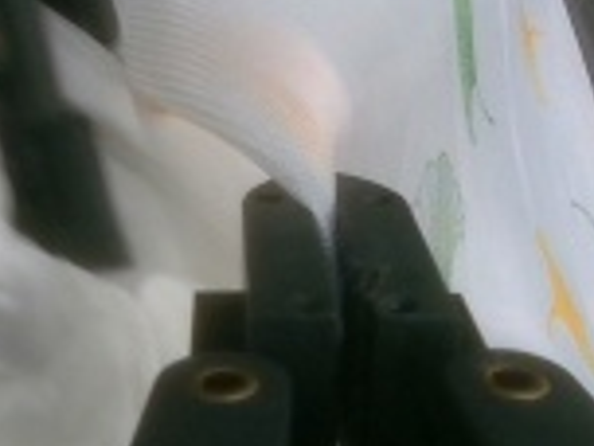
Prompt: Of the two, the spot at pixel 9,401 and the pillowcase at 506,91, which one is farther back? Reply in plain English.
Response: When the spot at pixel 9,401 and the pillowcase at 506,91 are compared by camera distance, the farther is the pillowcase at 506,91.

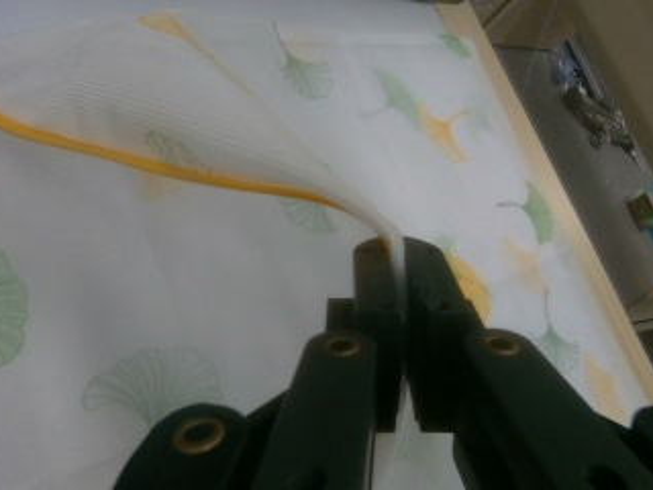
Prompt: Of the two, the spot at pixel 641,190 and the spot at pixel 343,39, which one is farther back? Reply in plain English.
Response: When the spot at pixel 641,190 and the spot at pixel 343,39 are compared by camera distance, the farther is the spot at pixel 641,190.

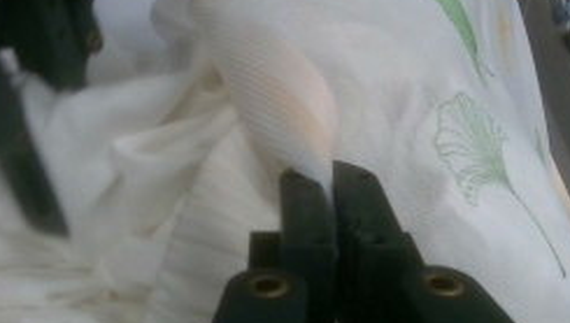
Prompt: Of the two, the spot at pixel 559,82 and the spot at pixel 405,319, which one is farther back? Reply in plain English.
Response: When the spot at pixel 559,82 and the spot at pixel 405,319 are compared by camera distance, the farther is the spot at pixel 559,82.

